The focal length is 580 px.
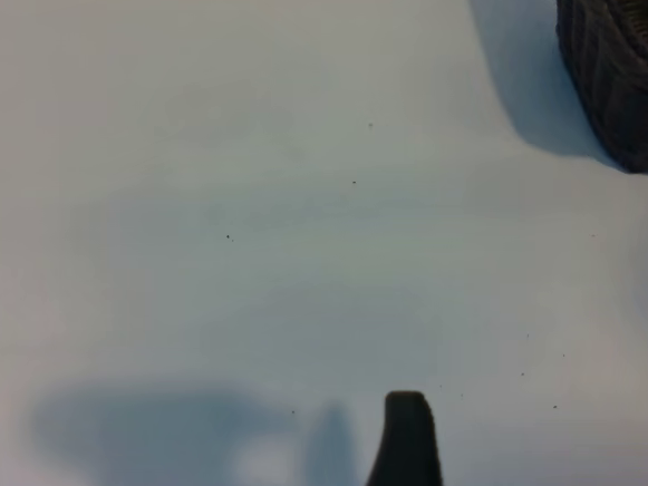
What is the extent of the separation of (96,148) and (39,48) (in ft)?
0.355

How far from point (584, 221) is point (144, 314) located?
263mm

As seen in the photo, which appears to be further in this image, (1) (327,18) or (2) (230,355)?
(1) (327,18)

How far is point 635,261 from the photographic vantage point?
33.5 cm

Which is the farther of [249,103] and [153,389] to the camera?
[249,103]

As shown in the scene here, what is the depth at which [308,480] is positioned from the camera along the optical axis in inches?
10.97

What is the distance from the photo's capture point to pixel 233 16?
1.435 ft

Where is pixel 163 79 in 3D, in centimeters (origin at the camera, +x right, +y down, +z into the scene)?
(-11.3, -11.5, 40.6)

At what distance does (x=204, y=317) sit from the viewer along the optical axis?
320 mm

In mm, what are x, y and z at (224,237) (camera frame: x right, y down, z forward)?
(-59, -3, 344)

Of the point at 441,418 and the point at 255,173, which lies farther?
the point at 255,173

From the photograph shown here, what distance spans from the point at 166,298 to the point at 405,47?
0.248m

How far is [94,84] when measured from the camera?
1.323 ft

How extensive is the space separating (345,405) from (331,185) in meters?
0.136

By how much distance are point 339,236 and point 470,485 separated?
0.490 ft

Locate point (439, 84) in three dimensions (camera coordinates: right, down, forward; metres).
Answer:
(0.081, -0.111, 0.402)

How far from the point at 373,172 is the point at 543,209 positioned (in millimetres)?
107

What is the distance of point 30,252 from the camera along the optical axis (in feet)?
1.114

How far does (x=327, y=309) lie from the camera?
1.053 ft

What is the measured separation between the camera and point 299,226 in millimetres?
347

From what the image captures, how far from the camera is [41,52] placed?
41.8 centimetres
